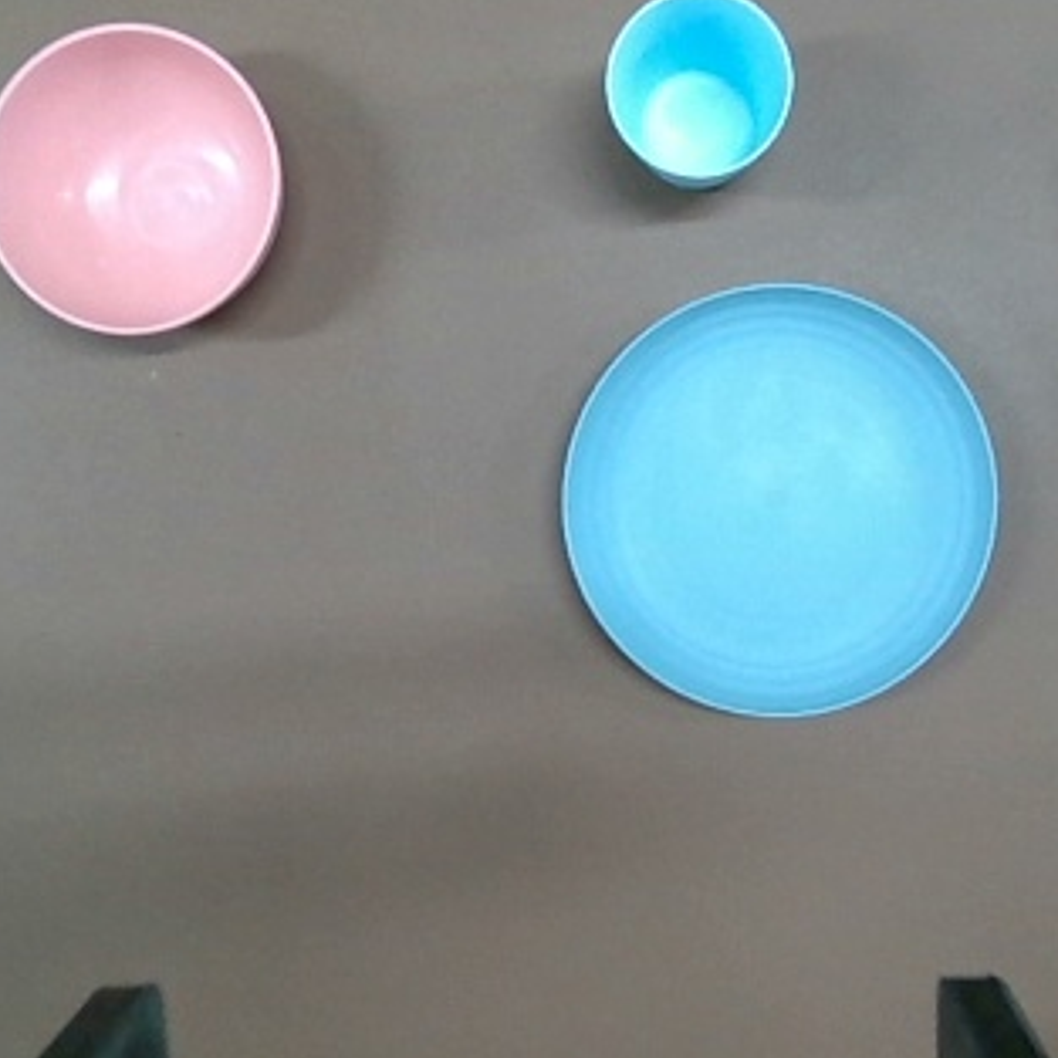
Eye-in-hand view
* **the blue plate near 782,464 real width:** 204mm.
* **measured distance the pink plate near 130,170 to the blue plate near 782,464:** 338mm.
